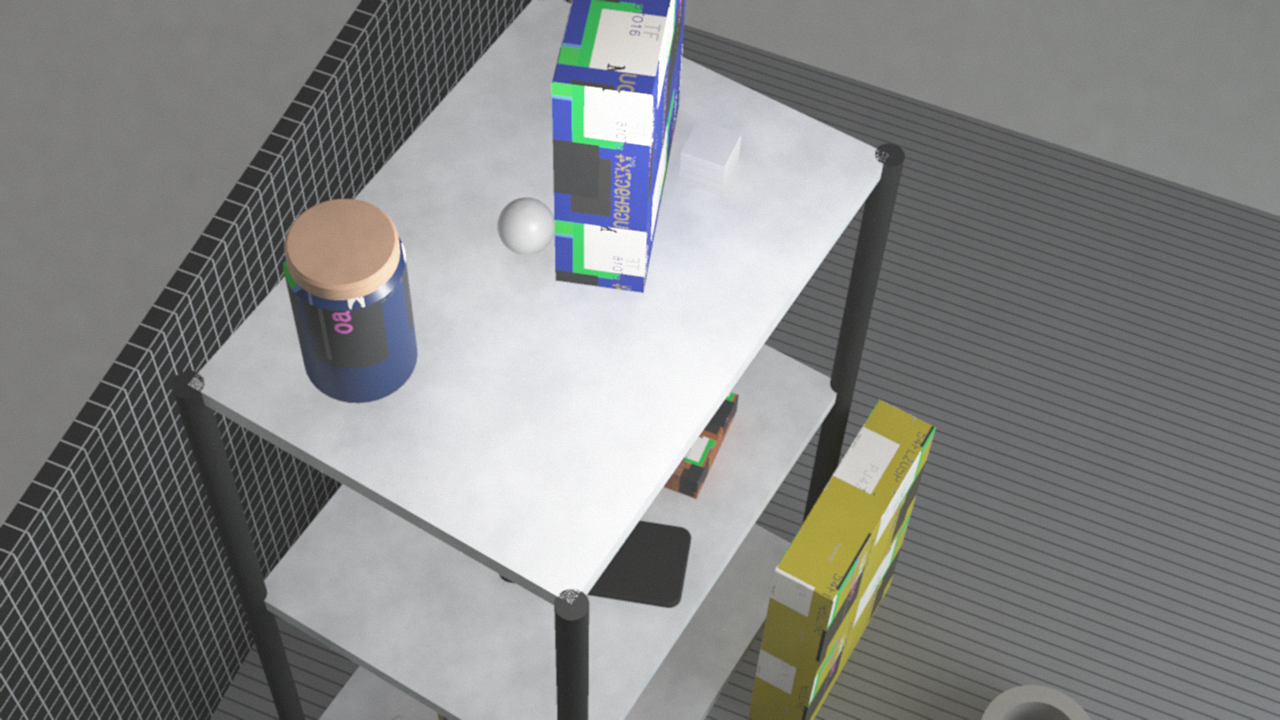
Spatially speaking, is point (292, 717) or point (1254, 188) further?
point (1254, 188)

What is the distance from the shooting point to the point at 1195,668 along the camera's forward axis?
1.879m

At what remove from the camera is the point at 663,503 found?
1595mm

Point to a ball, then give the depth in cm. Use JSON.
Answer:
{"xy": [526, 226], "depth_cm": 131.9}

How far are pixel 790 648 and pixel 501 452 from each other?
51.1cm

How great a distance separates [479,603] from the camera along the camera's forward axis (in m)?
1.541

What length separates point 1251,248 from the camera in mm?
2163

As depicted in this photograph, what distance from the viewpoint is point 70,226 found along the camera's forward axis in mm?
3279

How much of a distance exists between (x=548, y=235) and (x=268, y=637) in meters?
0.469

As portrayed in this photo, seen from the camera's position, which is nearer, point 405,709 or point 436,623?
point 436,623

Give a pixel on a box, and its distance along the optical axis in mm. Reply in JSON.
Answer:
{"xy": [839, 566], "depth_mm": 1591}

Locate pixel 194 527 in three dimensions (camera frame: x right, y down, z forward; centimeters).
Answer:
(-37.4, 14.1, 162.9)

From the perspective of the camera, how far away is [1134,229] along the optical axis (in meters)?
2.174

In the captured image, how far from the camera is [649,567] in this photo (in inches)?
61.13

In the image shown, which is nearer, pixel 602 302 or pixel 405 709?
pixel 602 302

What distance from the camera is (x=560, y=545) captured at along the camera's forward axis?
122.5 cm

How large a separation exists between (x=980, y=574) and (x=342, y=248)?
3.118 ft

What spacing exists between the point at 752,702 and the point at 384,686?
0.347 metres

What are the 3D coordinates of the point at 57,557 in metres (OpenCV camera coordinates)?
(-0.422, 0.143, 1.404)
